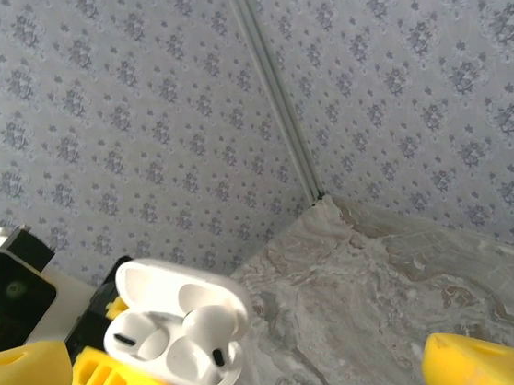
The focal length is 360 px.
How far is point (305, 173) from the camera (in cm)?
97.4
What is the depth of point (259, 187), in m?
0.922
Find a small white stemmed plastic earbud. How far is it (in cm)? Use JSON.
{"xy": [209, 327], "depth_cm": 11.7}
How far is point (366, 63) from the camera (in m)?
0.636
